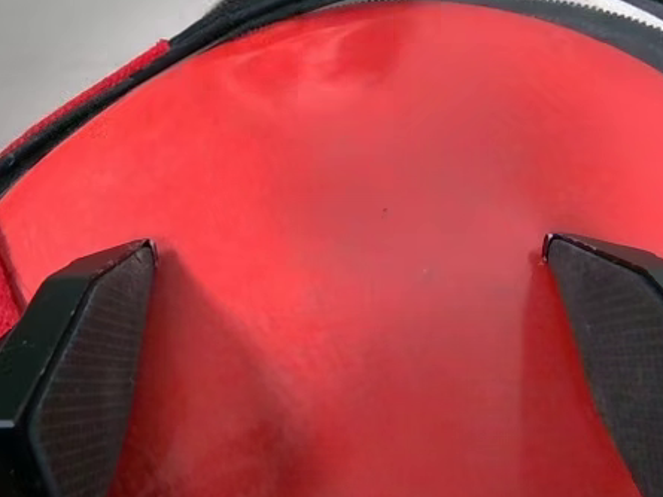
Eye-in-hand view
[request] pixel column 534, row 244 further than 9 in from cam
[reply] No.
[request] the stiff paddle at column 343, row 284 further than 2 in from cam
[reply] Yes.
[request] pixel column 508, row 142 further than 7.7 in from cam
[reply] No.
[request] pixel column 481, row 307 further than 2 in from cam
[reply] Yes.
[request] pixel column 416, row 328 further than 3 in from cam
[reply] Yes.
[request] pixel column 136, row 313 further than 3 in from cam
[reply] Yes.
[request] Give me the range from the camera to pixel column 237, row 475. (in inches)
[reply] 3.5 in.
